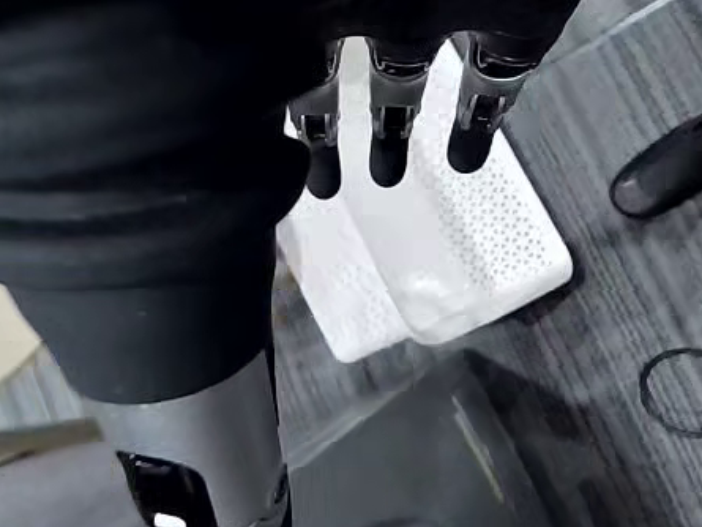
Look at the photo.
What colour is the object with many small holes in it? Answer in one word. White
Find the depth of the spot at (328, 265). 436 mm
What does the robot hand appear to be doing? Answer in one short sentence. It seems to be reaching for or handling a perforated plastic item.
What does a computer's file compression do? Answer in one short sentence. It encodes data so that a file takes up less storage space.
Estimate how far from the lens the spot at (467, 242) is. 541 mm
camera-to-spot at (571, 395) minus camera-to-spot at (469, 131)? 406 mm
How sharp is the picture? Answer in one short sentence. The picture is somewhat soft and blurry, with little fine detail.
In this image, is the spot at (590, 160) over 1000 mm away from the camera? No
